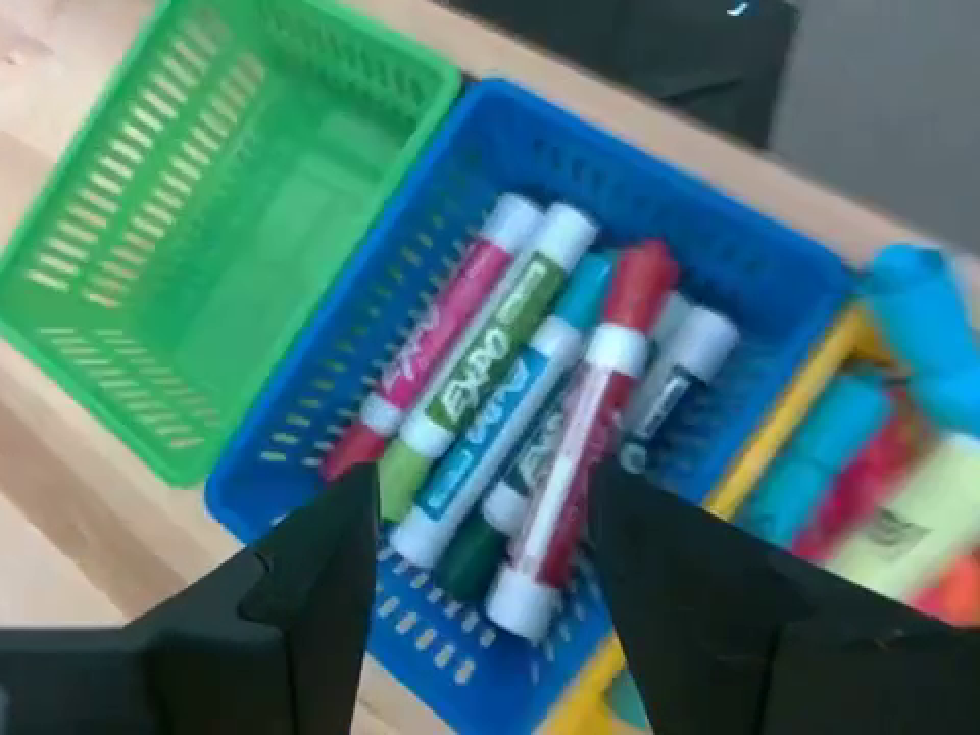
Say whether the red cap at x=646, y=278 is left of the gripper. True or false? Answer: false
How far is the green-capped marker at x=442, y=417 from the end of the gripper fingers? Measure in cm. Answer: 10.5 cm
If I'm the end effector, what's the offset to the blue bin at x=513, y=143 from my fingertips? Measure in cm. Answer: 1.8 cm to the right, 5.0 cm up, 12.0 cm forward
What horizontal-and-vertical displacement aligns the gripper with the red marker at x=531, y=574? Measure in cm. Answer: 2.1 cm to the right, 6.4 cm down
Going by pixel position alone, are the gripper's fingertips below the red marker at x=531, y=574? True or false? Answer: false
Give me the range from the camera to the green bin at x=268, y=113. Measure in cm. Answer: 26.9 cm
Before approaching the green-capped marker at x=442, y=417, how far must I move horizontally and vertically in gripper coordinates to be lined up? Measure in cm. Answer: 0.4 cm to the left, 3.3 cm down
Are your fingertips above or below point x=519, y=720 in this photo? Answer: above
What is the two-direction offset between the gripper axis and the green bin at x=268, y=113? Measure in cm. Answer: 7.2 cm to the left, 5.9 cm up
